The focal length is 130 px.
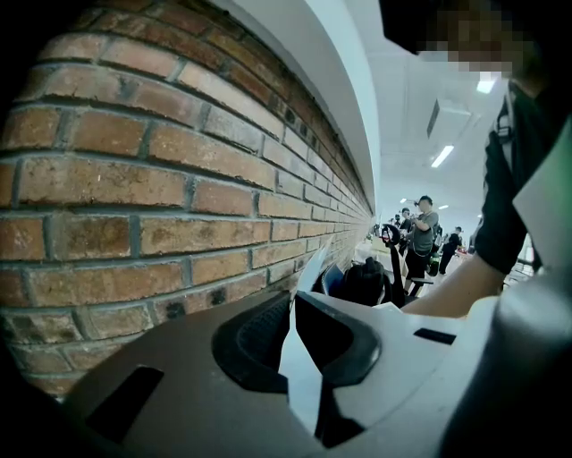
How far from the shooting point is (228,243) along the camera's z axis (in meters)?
0.223

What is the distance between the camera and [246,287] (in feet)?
0.888

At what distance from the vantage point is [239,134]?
0.200m

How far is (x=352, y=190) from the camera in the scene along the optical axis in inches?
37.45

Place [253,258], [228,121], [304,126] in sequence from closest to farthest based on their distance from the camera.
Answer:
[228,121], [253,258], [304,126]

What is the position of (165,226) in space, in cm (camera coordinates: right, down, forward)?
(-15.9, -0.2, 14.0)

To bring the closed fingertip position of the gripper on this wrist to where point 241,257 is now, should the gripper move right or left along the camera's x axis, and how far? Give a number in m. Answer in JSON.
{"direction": "left", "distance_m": 0.098}

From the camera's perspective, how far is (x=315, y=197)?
0.467 meters

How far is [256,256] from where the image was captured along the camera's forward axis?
0.285 metres

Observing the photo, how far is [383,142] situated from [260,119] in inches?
142.38

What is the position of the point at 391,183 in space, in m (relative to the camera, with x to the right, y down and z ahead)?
(3.333, -1.425, 3.602)

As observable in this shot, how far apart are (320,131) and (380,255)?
5.603 ft

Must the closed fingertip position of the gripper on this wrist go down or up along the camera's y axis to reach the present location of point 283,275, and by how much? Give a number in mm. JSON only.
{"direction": "down", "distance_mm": 88}

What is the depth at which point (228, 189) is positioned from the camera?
0.207m

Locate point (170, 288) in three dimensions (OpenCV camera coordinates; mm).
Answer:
(-170, 87, 149)

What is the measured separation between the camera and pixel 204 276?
0.633 ft

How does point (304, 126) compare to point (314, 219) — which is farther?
point (314, 219)

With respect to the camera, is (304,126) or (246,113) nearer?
(246,113)

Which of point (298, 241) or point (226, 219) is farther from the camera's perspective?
point (298, 241)

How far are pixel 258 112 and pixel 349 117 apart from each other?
0.336m

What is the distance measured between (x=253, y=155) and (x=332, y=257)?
718 millimetres

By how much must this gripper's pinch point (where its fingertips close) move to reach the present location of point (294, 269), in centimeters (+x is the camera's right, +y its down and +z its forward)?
(1.3, 8.2, 31.8)

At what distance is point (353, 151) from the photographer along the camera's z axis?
0.591 meters

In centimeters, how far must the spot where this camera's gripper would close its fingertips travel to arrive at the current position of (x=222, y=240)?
16.0

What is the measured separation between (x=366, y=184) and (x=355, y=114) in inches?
36.22

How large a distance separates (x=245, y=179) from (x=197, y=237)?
128 millimetres

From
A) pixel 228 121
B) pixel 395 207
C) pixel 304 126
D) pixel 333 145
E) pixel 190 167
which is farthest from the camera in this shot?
pixel 395 207
